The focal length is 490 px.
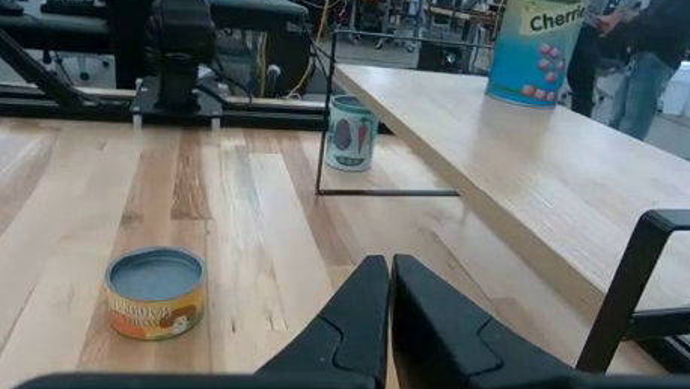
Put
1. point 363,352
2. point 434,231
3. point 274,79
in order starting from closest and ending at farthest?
point 363,352, point 434,231, point 274,79

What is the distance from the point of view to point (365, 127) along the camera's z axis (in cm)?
61.8

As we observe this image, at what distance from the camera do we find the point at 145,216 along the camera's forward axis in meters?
0.473

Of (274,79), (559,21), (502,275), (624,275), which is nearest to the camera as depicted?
(624,275)

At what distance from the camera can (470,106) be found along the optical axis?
0.417 meters

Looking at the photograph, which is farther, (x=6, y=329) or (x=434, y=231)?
(x=434, y=231)

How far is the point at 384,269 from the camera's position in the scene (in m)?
0.097

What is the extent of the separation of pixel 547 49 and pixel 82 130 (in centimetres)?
57.8

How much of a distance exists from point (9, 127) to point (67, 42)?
0.534 meters

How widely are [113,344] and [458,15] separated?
4.384 meters

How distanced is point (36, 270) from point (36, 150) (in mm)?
267

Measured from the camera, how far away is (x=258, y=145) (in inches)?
27.26

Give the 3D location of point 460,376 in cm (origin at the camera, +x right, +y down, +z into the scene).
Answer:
(1.5, 2.3, 6.3)

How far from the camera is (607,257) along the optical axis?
0.647 ft

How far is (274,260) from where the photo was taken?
17.08 inches

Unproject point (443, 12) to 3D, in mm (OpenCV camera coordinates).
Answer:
(837, -1537, 4165)

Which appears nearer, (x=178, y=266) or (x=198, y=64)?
(x=178, y=266)

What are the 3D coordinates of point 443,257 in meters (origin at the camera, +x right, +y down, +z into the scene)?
(0.096, 0.061, 0.476)

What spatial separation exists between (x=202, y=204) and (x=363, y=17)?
3933mm

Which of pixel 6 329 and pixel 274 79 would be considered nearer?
pixel 6 329

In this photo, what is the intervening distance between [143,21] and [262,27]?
28.1 cm

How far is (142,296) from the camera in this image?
316 millimetres

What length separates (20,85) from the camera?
0.733 metres
